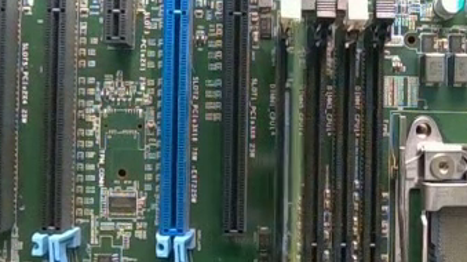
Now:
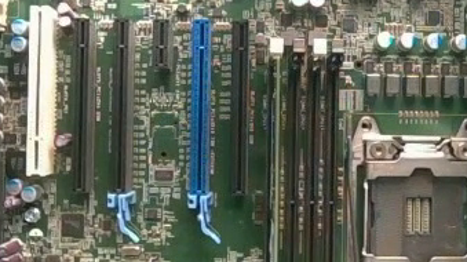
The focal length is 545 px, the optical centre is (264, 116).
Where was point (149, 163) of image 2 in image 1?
[100, 186]
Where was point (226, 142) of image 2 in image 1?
[215, 155]
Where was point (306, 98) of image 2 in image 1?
[334, 89]
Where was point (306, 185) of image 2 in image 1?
[334, 219]
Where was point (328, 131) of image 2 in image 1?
[367, 138]
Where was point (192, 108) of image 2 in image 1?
[163, 103]
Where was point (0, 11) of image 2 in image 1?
out of view
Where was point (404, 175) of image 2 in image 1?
out of view
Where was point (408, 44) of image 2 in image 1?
out of view
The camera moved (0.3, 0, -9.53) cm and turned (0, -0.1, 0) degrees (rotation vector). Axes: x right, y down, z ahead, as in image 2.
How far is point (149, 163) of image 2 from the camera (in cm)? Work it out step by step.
Same point in image 1: (100, 186)
Lens distortion: small
Without the rotation = (100, 186) rotated by (0, 0.1, 0) degrees = (101, 186)
Parallax in x = 101 - 149 = -48 px
Pixels from centre = 101 - 264 = -163 px
Depth = (focal length * move right - pixels from centre * move ahead) / parallax = (545 * 0.3 - (-163) * (-9.53)) / (-48) = (163.5 - 1553.39) / (-48) = -1389.89 / (-48) = 29.0 cm
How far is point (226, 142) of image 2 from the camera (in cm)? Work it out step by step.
Same point in image 1: (215, 155)
Lens distortion: small
Without the rotation = (215, 155) rotated by (0, 0.1, 0) degrees = (216, 155)
Parallax in y = 155 - 142 = 13 px
Pixels from centre = 155 - 116 = 39 px
Depth = (focal length * move down - pixels from centre * move ahead) / parallax = (545 * 0 - 39 * (-9.53)) / 13 = (0 - (-371.67)) / 13 = 371.67 / 13 = 28.6 cm
